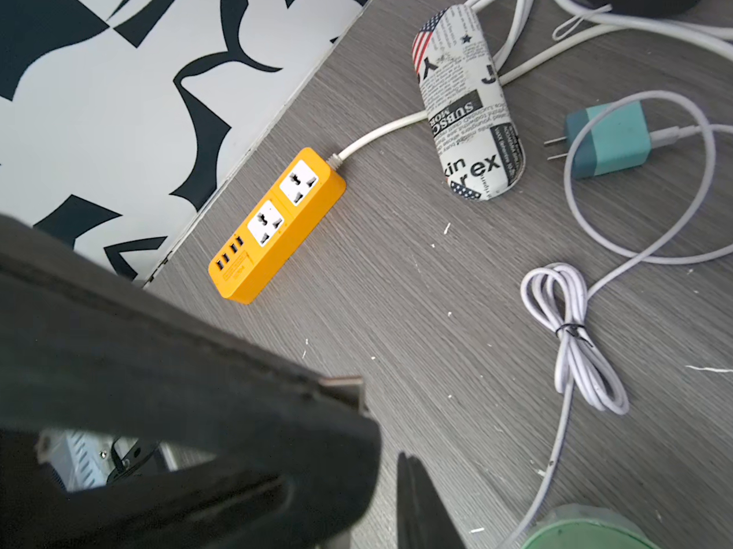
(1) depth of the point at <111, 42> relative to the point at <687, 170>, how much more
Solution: The point at <111, 42> is farther from the camera than the point at <687, 170> by 9 centimeters.
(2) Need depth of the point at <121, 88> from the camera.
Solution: The distance from the camera to the point at <121, 88> is 38 centimeters.
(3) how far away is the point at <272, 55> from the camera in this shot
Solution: The point at <272, 55> lies at roughly 45 centimeters from the camera.
